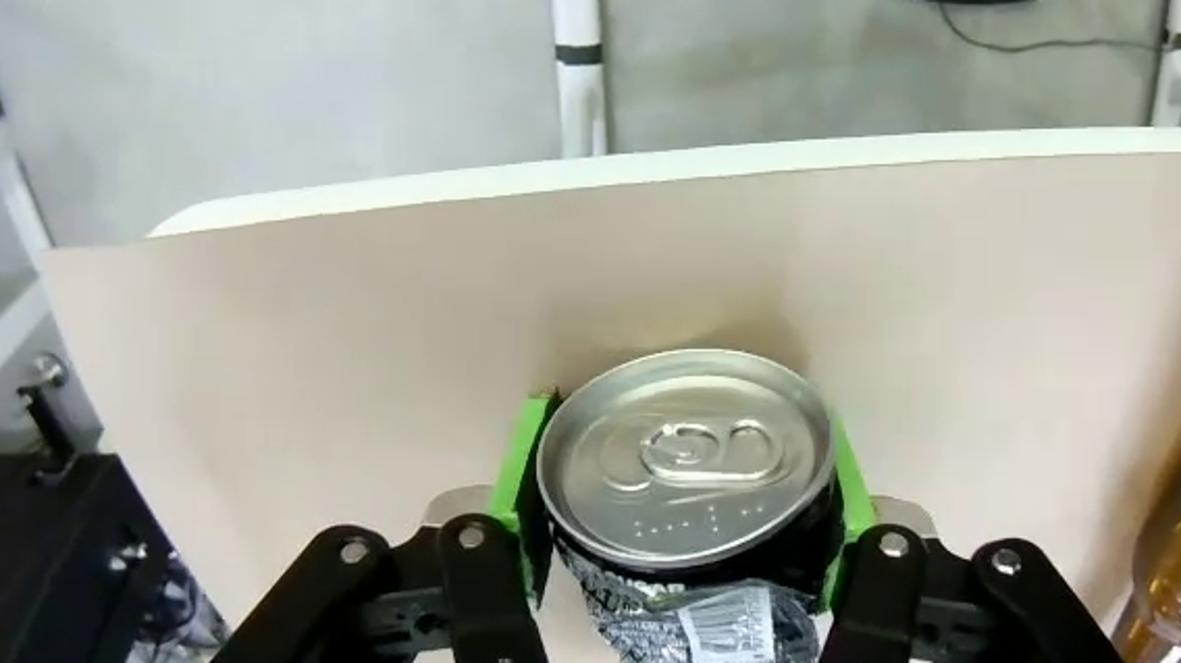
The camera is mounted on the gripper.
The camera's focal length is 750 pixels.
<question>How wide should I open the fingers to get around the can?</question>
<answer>I'd estimate 5.1 centimetres.</answer>
